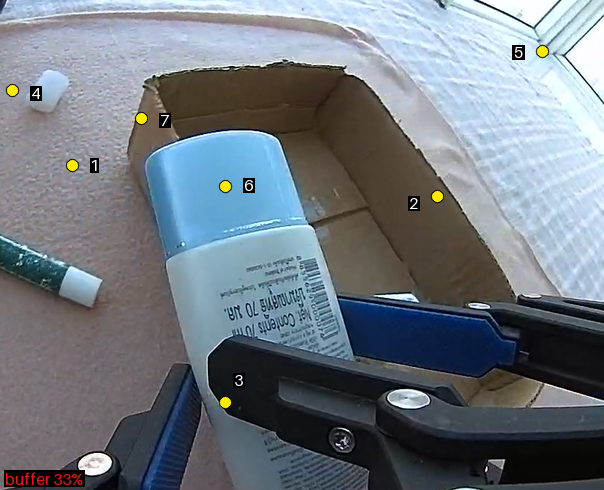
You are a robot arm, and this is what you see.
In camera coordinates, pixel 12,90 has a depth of 9.9 inches.
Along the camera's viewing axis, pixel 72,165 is 9.7 inches out.
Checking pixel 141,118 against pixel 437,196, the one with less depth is pixel 141,118.
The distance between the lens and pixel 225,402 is 3.8 inches.
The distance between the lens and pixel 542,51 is 48.7 inches.
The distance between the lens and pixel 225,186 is 4.4 inches.
